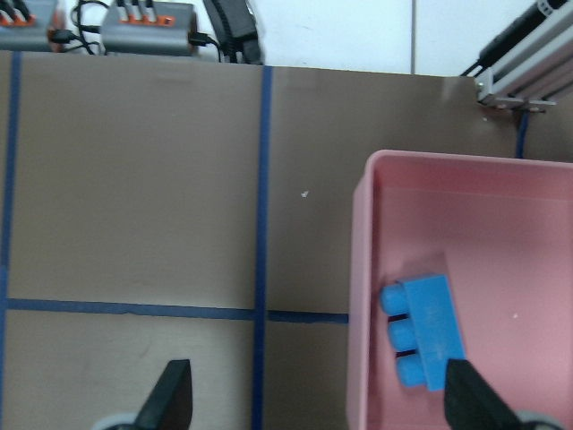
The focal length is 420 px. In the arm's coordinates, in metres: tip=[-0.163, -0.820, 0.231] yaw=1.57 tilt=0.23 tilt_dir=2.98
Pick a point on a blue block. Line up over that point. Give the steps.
Blue block: pixel (428, 331)
Going straight down, the gripper lands at: (296, 305)
Error right in the picture ≈ 0.112 m
Error up in the picture ≈ -0.021 m
Picture right, in the arm's axes = (cos(yaw), sin(yaw)) = (cos(1.57), sin(1.57)) = (0.001, 1.000)
Picture up, in the arm's axes = (-sin(yaw), cos(yaw)) = (-1.000, 0.001)
Move = error right * picture right + error up * picture up = 0.112 * (0.001, 1.000) + (-0.021) * (-1.000, 0.001) = (0.021, 0.112) m
Goal = tip + move = (-0.163, -0.820) + (0.021, 0.112) = (-0.142, -0.708) m
Length of the move = sqrt(0.021^2 + 0.112^2) = 0.114 m
Lined up before the move (within 0.02 m)? 0.114 >= 0.02, so no
